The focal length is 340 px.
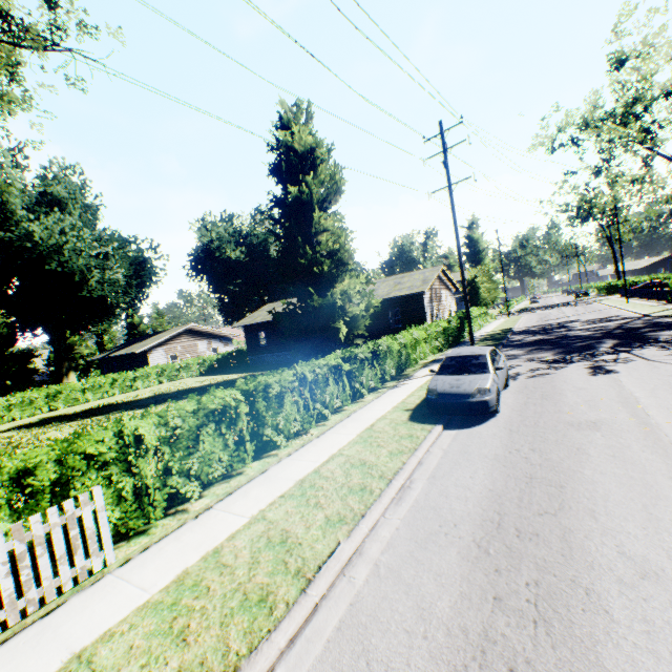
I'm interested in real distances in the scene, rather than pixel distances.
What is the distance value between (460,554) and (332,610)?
179 centimetres

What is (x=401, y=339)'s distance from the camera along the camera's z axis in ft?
56.9

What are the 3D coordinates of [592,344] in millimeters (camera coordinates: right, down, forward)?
(13144, 457, 17203)

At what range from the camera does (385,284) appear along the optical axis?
99.9 feet

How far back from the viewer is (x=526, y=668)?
2961mm

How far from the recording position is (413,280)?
28234mm

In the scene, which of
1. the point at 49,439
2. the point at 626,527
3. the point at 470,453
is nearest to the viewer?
the point at 626,527

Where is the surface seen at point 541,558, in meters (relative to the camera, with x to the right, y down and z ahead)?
(2.53, 2.74, 4.14)

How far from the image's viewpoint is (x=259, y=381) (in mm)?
8922

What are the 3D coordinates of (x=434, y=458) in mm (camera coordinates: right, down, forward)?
(2154, 2684, 7371)

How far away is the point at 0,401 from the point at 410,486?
2962 centimetres

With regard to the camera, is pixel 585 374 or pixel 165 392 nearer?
pixel 585 374

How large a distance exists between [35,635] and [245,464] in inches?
174

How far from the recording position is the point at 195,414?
24.3 ft

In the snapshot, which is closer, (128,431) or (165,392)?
(128,431)

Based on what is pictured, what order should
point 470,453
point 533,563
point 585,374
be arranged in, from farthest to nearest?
1. point 585,374
2. point 470,453
3. point 533,563

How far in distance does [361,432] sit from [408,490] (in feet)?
10.9

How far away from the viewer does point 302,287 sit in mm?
25438

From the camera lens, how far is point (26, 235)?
31.0 metres

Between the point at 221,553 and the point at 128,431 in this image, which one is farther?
the point at 128,431

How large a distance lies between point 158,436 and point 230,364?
34.0 metres

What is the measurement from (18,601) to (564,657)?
6.46 meters

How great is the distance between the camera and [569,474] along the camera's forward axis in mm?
5871
